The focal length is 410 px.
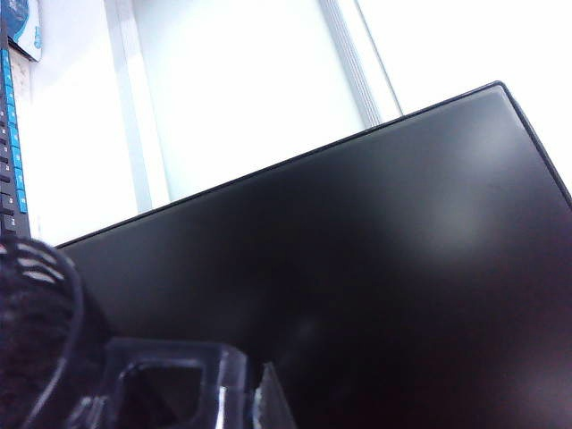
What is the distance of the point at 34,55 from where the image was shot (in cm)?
56.2

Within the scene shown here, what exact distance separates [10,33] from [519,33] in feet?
1.981

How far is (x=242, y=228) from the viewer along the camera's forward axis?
22.9cm

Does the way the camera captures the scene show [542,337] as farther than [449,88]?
No

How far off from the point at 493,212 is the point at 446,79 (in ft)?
0.846

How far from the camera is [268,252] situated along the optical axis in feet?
0.726

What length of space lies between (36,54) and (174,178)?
300mm

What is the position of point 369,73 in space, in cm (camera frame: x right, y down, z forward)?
(8.4, -15.0, 43.7)

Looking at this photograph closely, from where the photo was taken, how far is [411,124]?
221mm

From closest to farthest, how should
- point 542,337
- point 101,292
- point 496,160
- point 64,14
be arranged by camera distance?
point 542,337, point 496,160, point 101,292, point 64,14

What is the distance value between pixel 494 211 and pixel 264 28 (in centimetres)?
39.0

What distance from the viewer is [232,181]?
0.240 metres

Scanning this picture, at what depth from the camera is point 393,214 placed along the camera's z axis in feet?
0.689

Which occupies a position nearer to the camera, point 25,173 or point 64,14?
point 25,173

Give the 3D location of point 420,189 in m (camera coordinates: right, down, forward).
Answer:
(0.067, -0.012, 0.210)

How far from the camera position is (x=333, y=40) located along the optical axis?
1.509ft

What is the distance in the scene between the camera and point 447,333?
7.45 inches
